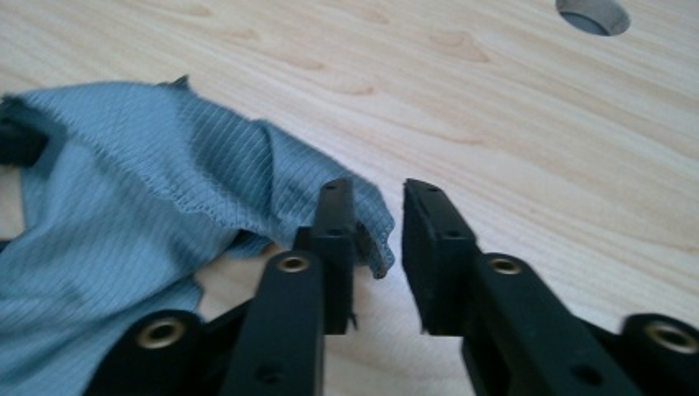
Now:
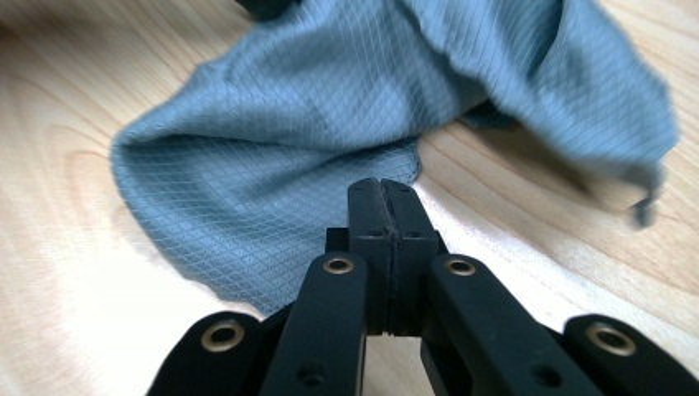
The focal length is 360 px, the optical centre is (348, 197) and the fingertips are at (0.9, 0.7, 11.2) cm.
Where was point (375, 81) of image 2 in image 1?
[134, 244]
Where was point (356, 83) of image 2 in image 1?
[115, 251]
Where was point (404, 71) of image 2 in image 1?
[161, 227]
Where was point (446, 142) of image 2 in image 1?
[234, 268]
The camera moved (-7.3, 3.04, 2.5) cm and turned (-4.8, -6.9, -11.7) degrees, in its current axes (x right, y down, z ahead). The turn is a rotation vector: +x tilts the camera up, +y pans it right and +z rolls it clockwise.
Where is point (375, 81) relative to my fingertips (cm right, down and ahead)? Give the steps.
In image 1: (134, 244)
Lens distortion: small
With the camera's turn undone = (134, 244) rotated by (4.8, 6.9, 11.7) degrees = (188, 175)
Parallax in x = 188 − 375 = -187 px
Pixels from centre = 188 − 348 = -160 px
Depth = (focal length × move right − pixels from centre × move ahead) / parallax = (360 × (-7.3) − (-160) × 2.5) / (-187) = (-2628 − (-400)) / (-187) = -2228 / (-187) = 11.9 cm
Right of the camera = (x − centre x) × depth / focal length = (375 − 348) × 11.9 / 360 = 0.9 cm
Down from the camera = (y − centre y) × depth / focal length = (81 − 197) × 11.9 / 360 = -3.8 cm
Offset = (right, down, depth) − fingertips = (0.9, -3.8, 11.9) − (0.9, 0.7, 11.2) = (0.0, -4.5, 0.7) cm
Is that point where the fingertips would close? no
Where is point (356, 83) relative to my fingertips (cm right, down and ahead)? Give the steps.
In image 1: (115, 251)
Lens distortion: small
With the camera's turn undone = (115, 251) rotated by (4.8, 6.9, 11.7) degrees = (170, 177)
Parallax in x = 170 − 356 = -186 px
Pixels from centre = 170 − 348 = -178 px
Depth = (focal length × move right − pixels from centre × move ahead) / parallax = (360 × (-7.3) − (-178) × 2.5) / (-186) = (-2628 − (-445)) / (-186) = -2183 / (-186) = 11.7 cm
Right of the camera = (x − centre x) × depth / focal length = (356 − 348) × 11.7 / 360 = 0.3 cm
Down from the camera = (y − centre y) × depth / focal length = (83 − 197) × 11.7 / 360 = -3.7 cm
Offset = (right, down, depth) − fingertips = (0.3, -3.7, 11.7) − (0.9, 0.7, 11.2) = (-0.6, -4.4, 0.5) cm
Is that point where the fingertips would close? no
